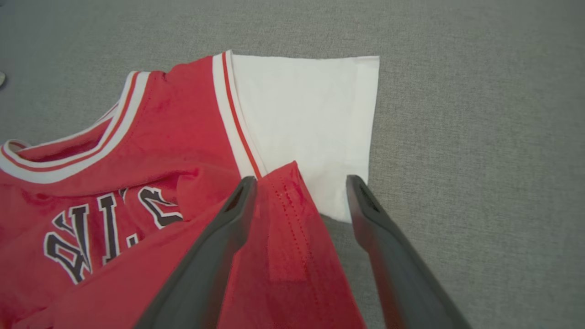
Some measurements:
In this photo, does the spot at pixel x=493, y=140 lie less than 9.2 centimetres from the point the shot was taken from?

No.

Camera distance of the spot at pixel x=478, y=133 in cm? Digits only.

16.3

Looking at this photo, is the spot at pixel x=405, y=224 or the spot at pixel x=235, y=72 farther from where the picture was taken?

spot at pixel x=235, y=72

